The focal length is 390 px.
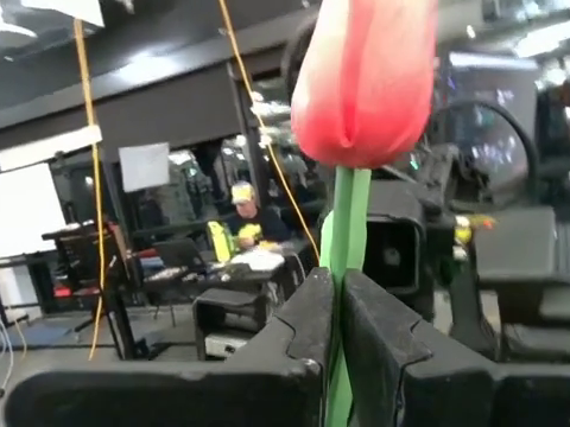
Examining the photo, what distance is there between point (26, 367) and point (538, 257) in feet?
12.408

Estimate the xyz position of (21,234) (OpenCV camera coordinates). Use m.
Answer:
(-2.500, 0.199, 3.756)

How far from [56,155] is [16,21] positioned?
149.7 centimetres

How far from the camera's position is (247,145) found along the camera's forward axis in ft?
11.041

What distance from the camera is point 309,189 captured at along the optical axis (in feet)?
11.083

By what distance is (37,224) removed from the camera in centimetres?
368.3

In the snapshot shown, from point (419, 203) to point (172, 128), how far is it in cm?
355.6

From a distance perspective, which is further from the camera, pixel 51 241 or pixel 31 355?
pixel 31 355

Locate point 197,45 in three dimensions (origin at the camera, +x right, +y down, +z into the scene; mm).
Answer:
(-726, -1405, 3257)

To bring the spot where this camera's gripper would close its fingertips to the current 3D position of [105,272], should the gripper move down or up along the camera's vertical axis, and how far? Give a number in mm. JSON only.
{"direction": "down", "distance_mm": 303}

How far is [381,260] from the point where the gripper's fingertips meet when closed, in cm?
7.4

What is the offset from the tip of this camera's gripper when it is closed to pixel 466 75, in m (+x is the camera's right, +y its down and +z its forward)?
(0.379, -0.321, 0.708)

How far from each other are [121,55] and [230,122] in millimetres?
1162

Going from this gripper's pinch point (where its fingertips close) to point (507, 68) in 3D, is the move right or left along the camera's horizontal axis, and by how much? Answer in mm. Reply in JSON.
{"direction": "right", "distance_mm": 548}

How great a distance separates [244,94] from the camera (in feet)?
10.831

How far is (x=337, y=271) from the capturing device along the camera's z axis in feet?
0.322

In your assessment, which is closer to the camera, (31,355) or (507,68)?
(507,68)

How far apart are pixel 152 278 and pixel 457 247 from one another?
7.240 ft

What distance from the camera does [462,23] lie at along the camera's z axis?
2985 millimetres

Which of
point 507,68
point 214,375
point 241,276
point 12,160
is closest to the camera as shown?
point 214,375

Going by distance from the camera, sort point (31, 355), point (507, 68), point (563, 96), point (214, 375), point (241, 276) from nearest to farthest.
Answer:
1. point (214, 375)
2. point (507, 68)
3. point (241, 276)
4. point (563, 96)
5. point (31, 355)

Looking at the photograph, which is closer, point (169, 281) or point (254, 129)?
point (169, 281)

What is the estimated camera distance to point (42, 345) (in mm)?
3536

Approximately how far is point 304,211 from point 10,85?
3.168 metres

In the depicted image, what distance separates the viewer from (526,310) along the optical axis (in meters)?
0.780

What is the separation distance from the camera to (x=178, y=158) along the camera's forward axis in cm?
362.7

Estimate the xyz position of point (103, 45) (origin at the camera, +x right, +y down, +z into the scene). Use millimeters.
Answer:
(-1607, -1495, 3494)
